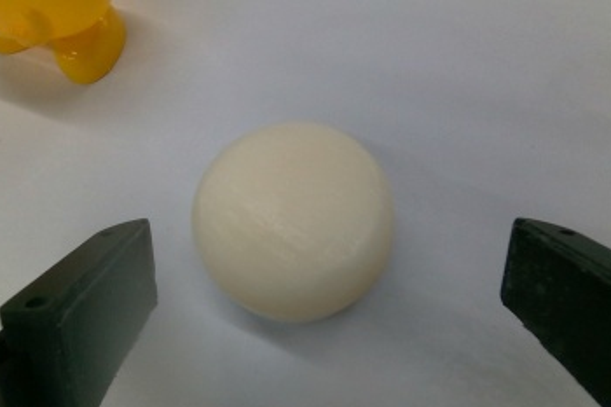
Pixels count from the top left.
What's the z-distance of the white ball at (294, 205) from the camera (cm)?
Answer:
around 11.8 centimeters
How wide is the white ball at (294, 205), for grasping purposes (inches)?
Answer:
around 2.5 inches
